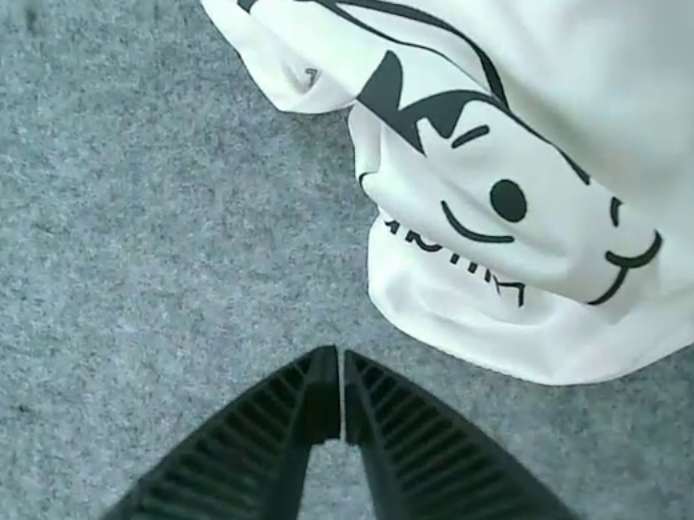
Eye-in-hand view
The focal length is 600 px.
Does the spot at column 562, row 380 sit beyond the 10 cm mark from the camera? (yes/no)

Yes

Depth check: which is nearer the camera, the spot at column 142, row 32 or the spot at column 445, row 187?

The spot at column 445, row 187

Which one is more in the foreground, the spot at column 457, row 156 or the spot at column 278, row 54?

The spot at column 457, row 156

Depth estimate for the spot at column 689, row 231, please. No need to be exact.

Roughly 16 cm

Depth estimate for the spot at column 423, row 56, please. No need to be exact.

Roughly 15 cm

How far is the spot at column 457, row 156 located from the spot at column 278, row 54? No need to be exact.

Roughly 8 cm

How much distance lies between the spot at column 562, row 380 and the spot at column 445, row 187, point to point? No need to be exact.

Roughly 9 cm

